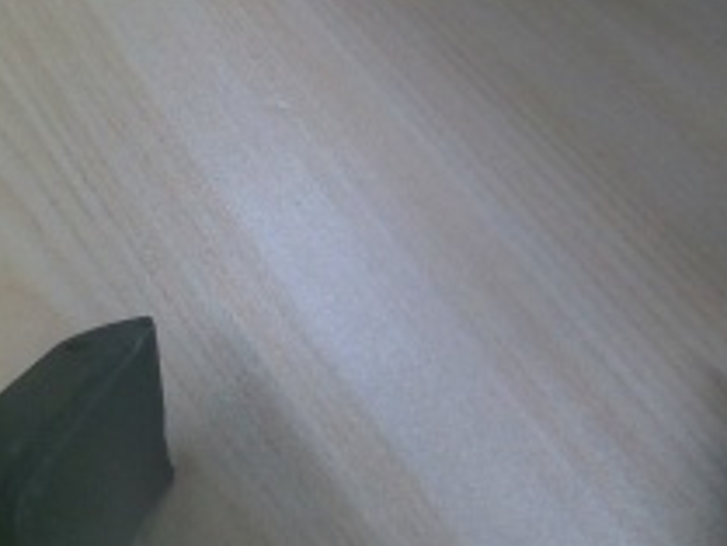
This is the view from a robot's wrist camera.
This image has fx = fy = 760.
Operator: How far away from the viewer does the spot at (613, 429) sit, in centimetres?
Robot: 10.1 centimetres.
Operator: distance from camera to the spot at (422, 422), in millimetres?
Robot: 103 millimetres.
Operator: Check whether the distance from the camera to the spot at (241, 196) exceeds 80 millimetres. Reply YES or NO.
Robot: YES.
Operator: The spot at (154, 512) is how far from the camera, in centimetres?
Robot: 10.0 centimetres.
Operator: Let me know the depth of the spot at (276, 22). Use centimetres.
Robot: 14.6 centimetres.
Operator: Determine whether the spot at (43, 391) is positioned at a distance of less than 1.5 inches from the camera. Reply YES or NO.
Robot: NO.
